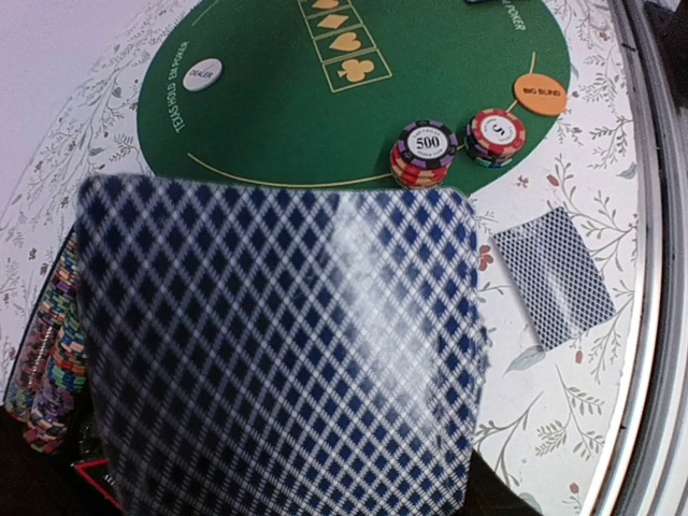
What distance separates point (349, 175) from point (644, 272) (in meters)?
0.243

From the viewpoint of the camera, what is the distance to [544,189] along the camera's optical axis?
23.7cm

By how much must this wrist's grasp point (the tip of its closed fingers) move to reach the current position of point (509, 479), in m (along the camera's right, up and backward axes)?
(0.103, -0.087, -0.086)

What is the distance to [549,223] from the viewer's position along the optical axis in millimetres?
227

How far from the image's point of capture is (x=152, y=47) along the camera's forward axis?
404 millimetres

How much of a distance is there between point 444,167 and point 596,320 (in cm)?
14.4

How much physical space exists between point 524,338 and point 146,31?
1.983 feet

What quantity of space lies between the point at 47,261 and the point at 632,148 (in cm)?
57.7

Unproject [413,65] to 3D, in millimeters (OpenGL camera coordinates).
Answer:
(65, 169, -296)

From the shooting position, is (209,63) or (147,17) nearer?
(209,63)

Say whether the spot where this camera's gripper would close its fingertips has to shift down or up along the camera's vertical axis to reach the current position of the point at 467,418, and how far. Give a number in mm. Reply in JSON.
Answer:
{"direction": "up", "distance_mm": 22}

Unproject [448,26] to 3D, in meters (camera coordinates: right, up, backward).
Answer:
(0.108, 0.227, -0.309)

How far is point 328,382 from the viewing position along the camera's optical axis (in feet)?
0.169

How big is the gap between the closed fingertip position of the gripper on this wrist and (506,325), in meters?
0.158

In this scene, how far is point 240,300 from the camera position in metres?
0.047

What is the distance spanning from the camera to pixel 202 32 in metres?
0.382

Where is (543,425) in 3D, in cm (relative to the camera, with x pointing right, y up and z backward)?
(12.5, -10.7, -18.6)

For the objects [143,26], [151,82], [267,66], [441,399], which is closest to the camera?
[441,399]

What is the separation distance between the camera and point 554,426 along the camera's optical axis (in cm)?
18.5

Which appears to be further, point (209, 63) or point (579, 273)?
point (209, 63)

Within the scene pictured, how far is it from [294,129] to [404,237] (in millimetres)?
264

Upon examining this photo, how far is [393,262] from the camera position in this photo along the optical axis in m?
0.054

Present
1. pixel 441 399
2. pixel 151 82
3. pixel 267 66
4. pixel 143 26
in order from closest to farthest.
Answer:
pixel 441 399 → pixel 267 66 → pixel 151 82 → pixel 143 26

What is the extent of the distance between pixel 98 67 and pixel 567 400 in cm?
68.2

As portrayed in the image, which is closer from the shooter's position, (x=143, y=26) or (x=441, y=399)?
(x=441, y=399)

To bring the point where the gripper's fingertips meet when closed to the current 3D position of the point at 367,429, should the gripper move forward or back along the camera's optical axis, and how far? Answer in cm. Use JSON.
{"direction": "back", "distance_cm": 4.1}

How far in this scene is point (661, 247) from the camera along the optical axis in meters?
0.220
